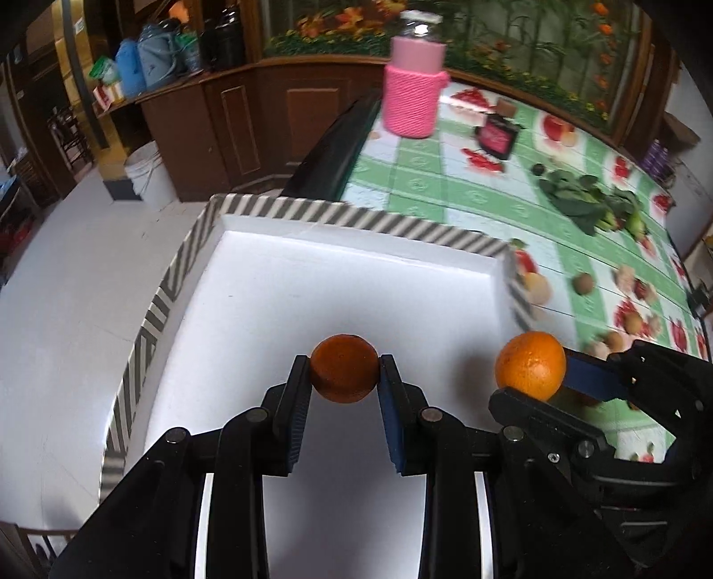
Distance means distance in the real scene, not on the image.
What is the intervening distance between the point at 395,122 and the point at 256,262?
0.279 metres

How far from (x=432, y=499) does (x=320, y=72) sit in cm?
126.9

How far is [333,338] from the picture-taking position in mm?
116

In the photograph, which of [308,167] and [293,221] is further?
[308,167]

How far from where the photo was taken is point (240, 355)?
15.2 cm

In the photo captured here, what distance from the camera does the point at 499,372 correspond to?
9.8cm

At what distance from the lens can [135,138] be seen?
1.164 metres

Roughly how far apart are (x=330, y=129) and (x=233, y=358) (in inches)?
14.01

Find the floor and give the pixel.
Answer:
(67,276)

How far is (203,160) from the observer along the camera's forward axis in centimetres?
113.9

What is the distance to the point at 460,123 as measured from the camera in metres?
0.383

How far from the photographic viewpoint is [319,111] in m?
1.036

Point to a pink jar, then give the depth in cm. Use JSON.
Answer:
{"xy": [411, 95], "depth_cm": 27.4}

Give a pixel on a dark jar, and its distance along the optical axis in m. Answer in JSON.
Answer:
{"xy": [497, 135], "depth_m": 0.295}

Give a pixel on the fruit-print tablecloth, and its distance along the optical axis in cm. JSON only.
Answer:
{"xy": [445, 187], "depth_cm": 26.9}

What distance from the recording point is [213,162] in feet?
3.793

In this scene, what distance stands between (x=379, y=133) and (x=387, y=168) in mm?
96

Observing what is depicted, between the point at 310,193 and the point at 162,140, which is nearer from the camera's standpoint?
the point at 310,193

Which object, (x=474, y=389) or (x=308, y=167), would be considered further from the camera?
(x=308, y=167)

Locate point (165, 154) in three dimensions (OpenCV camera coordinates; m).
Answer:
(-0.953, -0.737, 1.103)

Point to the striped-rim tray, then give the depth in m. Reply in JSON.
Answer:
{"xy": [356, 218], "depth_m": 0.183}

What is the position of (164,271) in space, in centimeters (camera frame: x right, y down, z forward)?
(-87.1, -10.1, 113.0)
